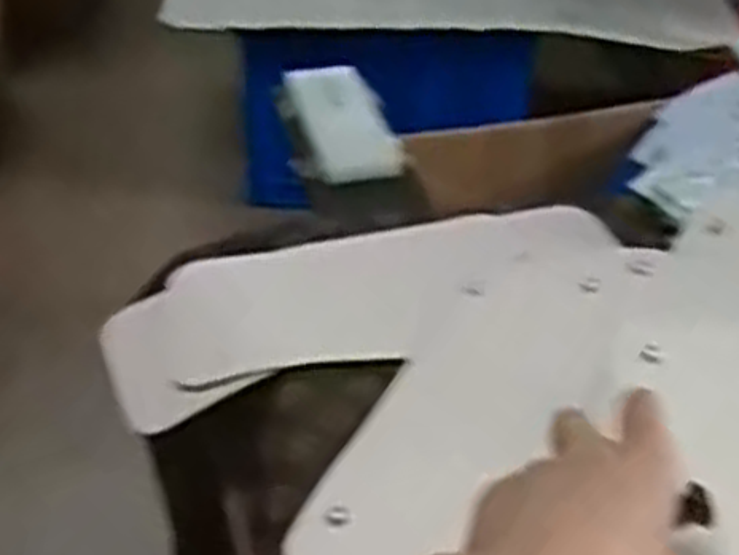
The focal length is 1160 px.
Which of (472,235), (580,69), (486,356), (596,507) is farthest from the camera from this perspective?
(580,69)

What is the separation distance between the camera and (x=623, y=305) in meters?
0.690

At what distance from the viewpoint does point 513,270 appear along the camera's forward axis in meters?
0.764

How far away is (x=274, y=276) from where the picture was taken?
0.774 meters

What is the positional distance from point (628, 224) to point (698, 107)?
0.340ft

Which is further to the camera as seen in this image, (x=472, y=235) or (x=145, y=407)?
(x=472, y=235)

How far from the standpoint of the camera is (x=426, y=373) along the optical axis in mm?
683

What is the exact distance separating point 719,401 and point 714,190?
0.753 ft

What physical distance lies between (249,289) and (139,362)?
0.085m

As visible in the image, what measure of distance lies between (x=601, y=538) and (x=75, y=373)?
60.83 inches

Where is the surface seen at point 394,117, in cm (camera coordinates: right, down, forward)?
(4.7, -30.4, 220.2)

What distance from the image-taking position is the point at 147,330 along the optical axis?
76.2 centimetres

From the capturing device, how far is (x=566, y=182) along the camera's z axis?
63.04 inches

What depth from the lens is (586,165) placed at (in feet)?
5.247

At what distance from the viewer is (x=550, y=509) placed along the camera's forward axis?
0.448m

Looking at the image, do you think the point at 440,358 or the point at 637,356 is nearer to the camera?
the point at 637,356

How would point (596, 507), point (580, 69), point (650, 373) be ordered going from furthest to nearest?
point (580, 69)
point (650, 373)
point (596, 507)

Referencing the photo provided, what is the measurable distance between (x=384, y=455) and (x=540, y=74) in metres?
1.687

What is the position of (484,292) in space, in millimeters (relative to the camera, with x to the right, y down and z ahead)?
(75, 10, 753)

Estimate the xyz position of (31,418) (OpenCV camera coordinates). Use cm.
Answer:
(-52.9, 22.0, 183.4)

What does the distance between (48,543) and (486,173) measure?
2.748 ft

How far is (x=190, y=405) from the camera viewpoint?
72.4 cm

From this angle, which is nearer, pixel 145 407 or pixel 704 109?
pixel 145 407
